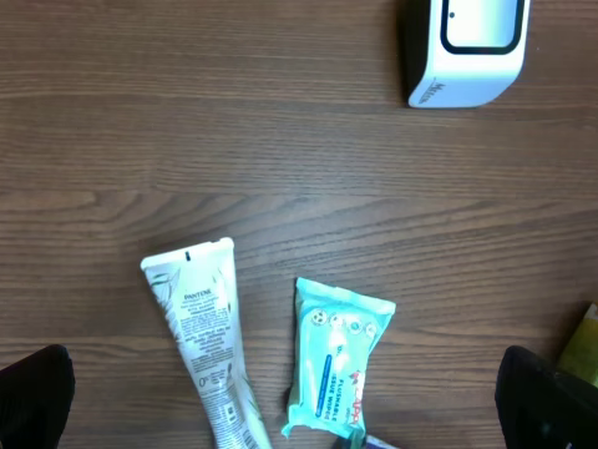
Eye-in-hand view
As for the spot at pixel (345, 50) and the spot at pixel (113, 391), the farther away is the spot at pixel (345, 50).
The straight-line distance between the spot at pixel (345, 50) and the spot at pixel (59, 303) is 13.7 inches.
From the camera's viewpoint, the closer of the spot at pixel (410, 195) and the spot at pixel (59, 303) is the spot at pixel (59, 303).
In this image, the depth of the spot at pixel (278, 278) is roughly 14.2 inches.
A straight line from the spot at pixel (113, 391) to the spot at pixel (324, 217) would be 9.2 inches long.
The estimated distance from the spot at pixel (278, 278) to the spot at pixel (440, 430) is 8.0 inches.
The spot at pixel (324, 217) lies at roughly 14.8 inches from the camera.
